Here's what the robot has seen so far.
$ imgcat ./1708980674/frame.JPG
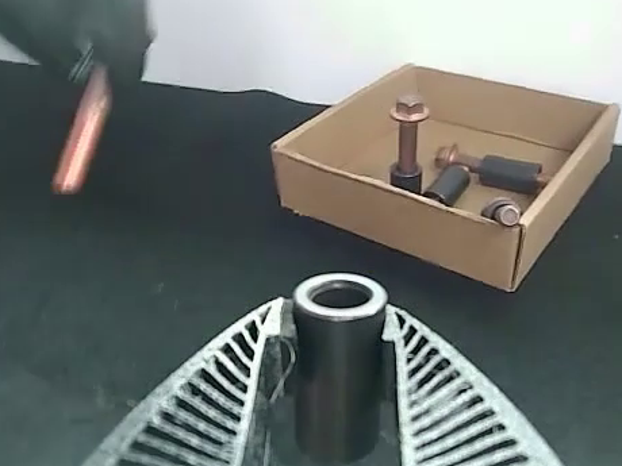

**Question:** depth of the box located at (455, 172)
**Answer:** I'd say 34.9 cm.

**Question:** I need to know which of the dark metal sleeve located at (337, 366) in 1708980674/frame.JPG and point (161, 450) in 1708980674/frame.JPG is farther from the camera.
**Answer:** My answer is the dark metal sleeve located at (337, 366) in 1708980674/frame.JPG.

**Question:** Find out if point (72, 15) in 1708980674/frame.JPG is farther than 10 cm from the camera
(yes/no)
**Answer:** Yes.

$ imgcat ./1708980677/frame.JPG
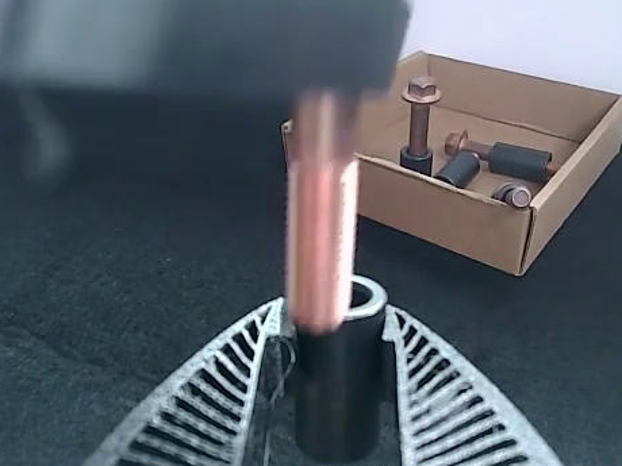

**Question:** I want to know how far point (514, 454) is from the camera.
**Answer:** The depth is 8.6 cm.

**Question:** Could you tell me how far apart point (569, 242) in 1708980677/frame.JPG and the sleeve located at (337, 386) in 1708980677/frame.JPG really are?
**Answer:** Roughly 23.7 cm.

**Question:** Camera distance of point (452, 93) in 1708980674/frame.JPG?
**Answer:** Its depth is about 43.1 cm.

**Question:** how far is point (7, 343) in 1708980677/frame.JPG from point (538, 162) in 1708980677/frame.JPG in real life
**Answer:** Straight line: 28.8 cm.

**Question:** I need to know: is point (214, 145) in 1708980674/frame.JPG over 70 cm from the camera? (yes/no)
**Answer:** No.

